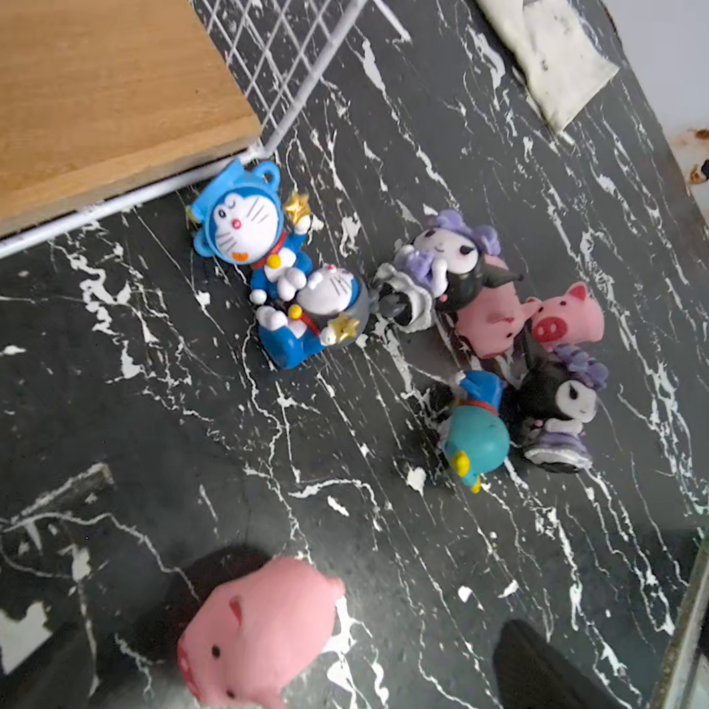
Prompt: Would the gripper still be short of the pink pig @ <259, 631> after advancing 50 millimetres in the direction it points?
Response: No.

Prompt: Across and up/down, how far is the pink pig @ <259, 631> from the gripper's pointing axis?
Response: 10 millimetres left / 21 millimetres down.

